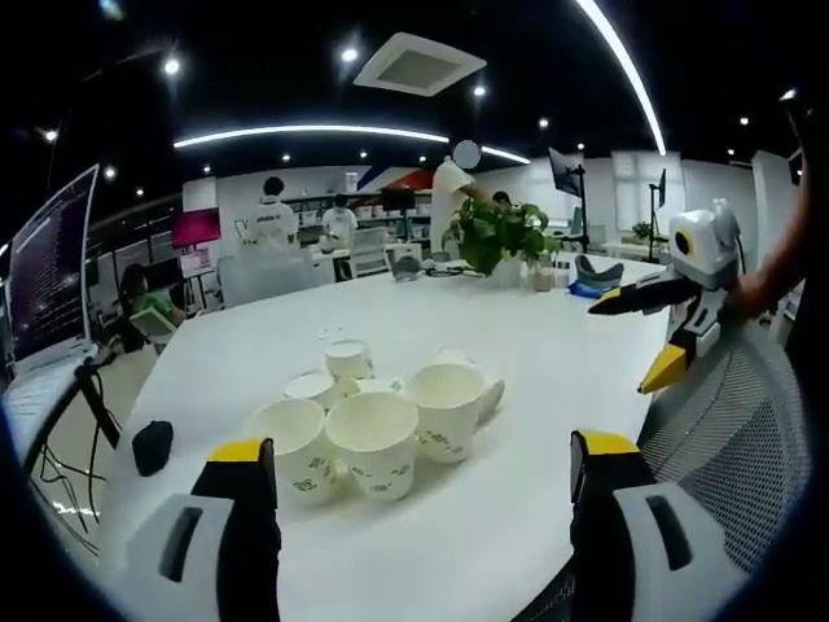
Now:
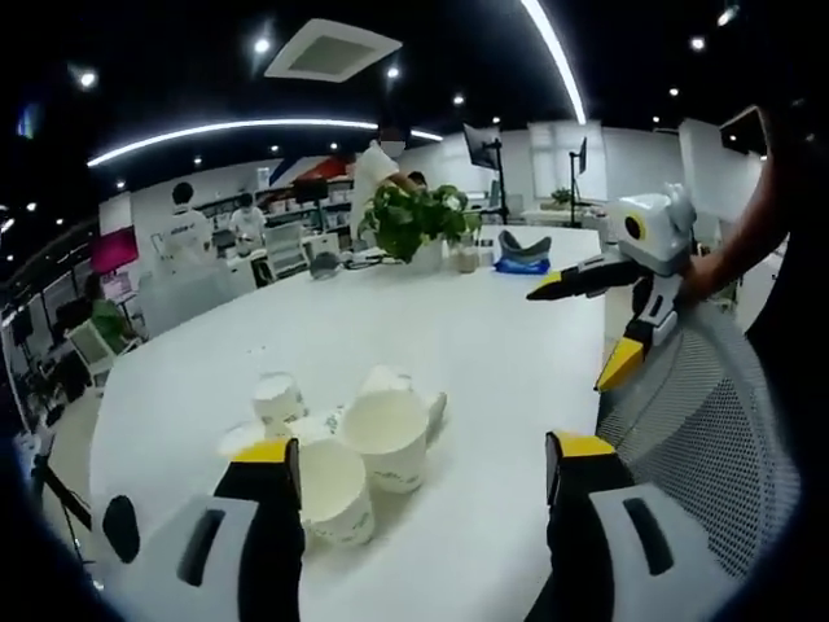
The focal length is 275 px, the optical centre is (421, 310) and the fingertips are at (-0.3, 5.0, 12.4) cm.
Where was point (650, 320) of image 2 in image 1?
[694, 330]
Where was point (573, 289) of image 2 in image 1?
[630, 305]
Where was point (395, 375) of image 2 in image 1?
[462, 357]
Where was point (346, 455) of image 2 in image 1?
[404, 405]
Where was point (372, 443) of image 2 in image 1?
[430, 400]
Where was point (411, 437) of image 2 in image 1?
[467, 400]
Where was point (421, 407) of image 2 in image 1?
[481, 378]
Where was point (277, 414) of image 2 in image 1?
[346, 374]
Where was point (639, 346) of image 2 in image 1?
[681, 352]
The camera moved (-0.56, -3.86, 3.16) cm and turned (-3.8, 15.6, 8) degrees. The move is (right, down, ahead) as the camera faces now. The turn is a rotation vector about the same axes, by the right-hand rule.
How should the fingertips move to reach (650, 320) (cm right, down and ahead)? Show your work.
Match in image 1: (694, 330)
Lens distortion: too large to triangulate
Depth by eye ~ 17.1 cm
Right of the camera ~ 19.4 cm
Down from the camera ~ 0.9 cm
Offset = (right, down, depth) - fingertips = (19.4, 0.9, 17.1) - (-0.3, 5.0, 12.4) = (19.7, -4.1, 4.7) cm
Would closing now pinch that exact spot? no
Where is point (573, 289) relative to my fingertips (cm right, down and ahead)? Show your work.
Match in image 1: (630, 305)
Lens distortion: too large to triangulate
Depth by eye ~ 27.5 cm
Right of the camera ~ 17.1 cm
Down from the camera ~ -2.3 cm
Offset = (right, down, depth) - fingertips = (17.1, -2.3, 27.5) - (-0.3, 5.0, 12.4) = (17.4, -7.3, 15.1) cm
Would closing now pinch that exact spot? no
